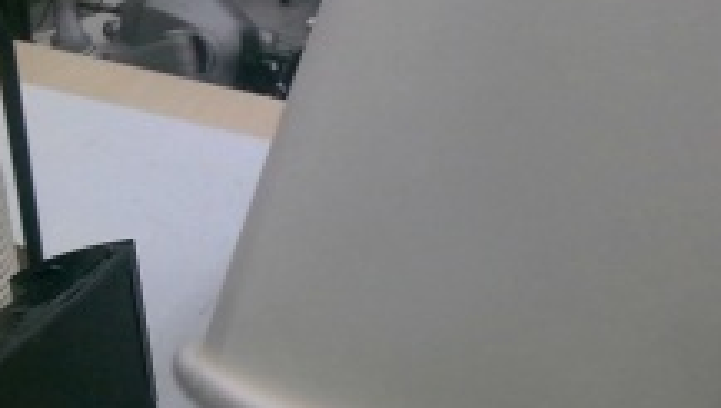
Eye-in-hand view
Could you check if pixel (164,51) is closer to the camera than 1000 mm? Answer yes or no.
No.
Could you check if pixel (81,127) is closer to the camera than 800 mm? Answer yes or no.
Yes.
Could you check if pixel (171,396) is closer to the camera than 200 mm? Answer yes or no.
No.
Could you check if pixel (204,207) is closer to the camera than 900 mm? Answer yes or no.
Yes.
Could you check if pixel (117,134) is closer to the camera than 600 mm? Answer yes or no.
Yes.
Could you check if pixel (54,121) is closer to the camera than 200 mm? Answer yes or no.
No.
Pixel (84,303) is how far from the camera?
84 mm.
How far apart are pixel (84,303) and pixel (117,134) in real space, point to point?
406 mm.
